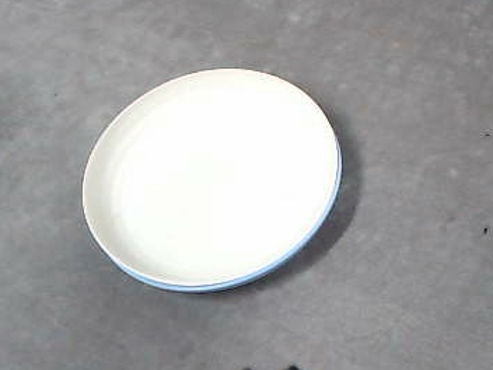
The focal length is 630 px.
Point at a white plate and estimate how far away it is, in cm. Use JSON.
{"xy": [210, 180], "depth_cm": 51.0}
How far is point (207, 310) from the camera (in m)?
0.458
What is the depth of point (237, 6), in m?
0.637
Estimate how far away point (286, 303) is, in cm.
44.5
